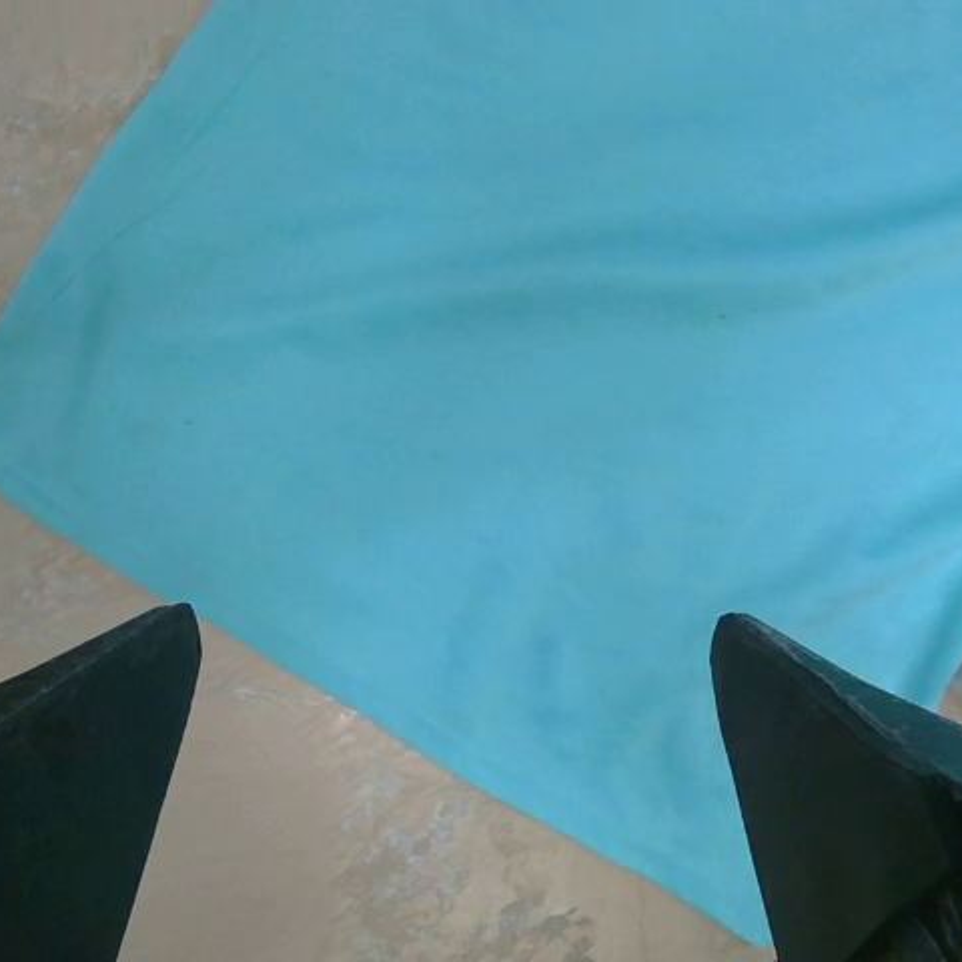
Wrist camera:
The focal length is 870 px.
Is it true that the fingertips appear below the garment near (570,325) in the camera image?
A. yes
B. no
A. yes

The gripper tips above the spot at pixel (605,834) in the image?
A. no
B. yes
B. yes

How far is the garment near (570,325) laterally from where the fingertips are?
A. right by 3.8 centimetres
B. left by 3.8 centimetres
A. right by 3.8 centimetres

